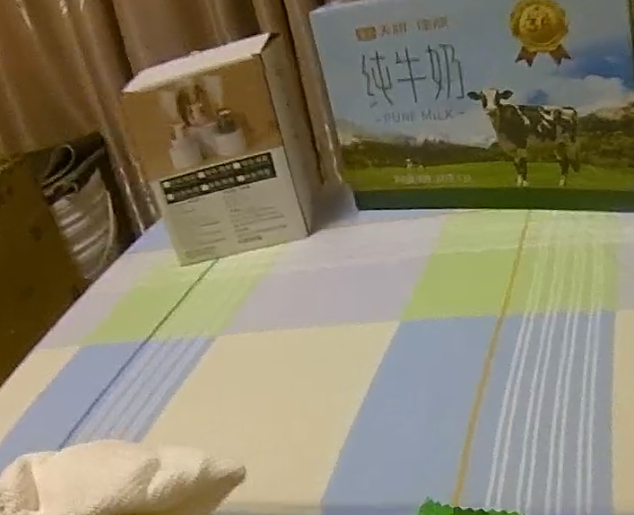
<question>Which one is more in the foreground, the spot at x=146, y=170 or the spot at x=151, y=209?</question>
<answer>spot at x=146, y=170</answer>
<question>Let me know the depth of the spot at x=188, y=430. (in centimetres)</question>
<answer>41.8</answer>
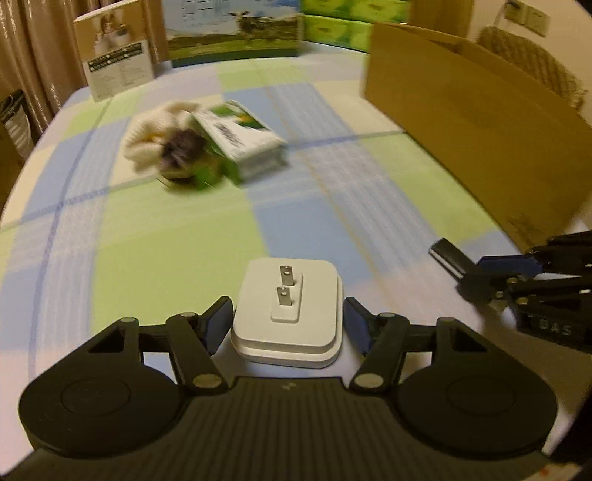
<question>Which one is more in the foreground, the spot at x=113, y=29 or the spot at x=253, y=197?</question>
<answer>spot at x=253, y=197</answer>
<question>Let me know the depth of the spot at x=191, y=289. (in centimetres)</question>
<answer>18.7</answer>
